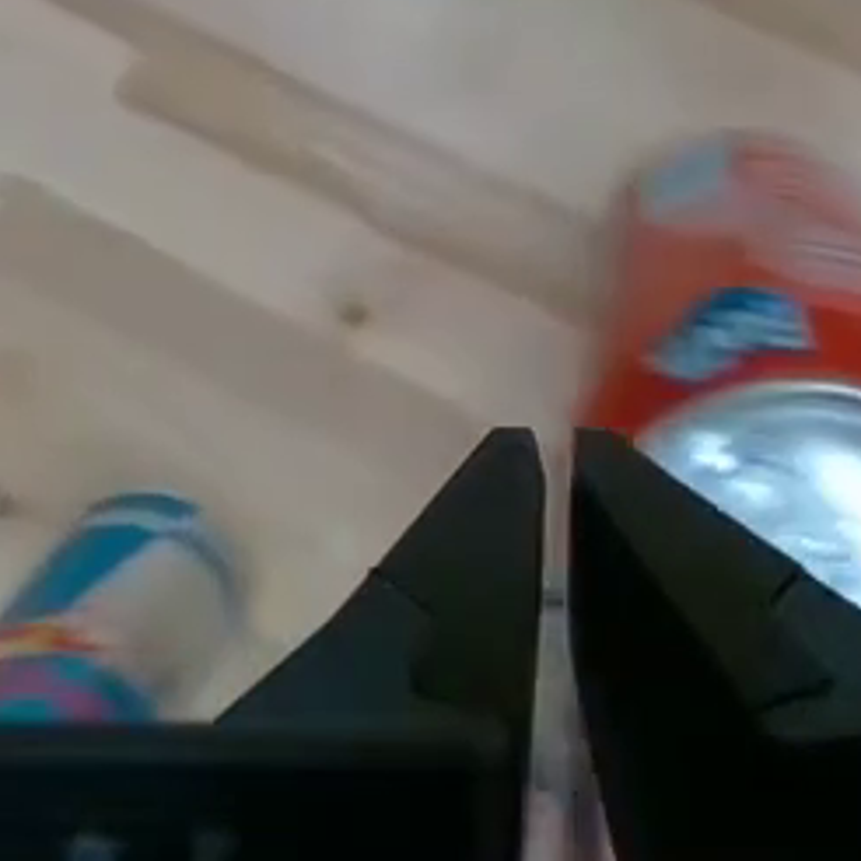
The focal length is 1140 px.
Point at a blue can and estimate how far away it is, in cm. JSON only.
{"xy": [89, 614], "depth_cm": 25.4}
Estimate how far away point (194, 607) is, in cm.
27.9
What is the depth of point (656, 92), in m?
0.248
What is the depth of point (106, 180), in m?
0.276
